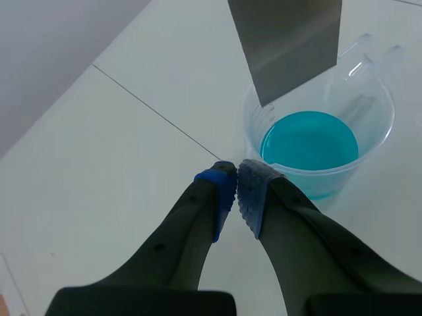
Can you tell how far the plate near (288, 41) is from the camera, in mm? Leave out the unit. 155
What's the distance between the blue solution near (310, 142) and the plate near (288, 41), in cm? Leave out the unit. 10.3
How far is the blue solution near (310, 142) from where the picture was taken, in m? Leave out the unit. 0.231
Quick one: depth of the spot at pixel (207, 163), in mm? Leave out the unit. 273
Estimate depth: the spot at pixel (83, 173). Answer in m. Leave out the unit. 0.322
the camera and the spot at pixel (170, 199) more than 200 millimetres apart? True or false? True
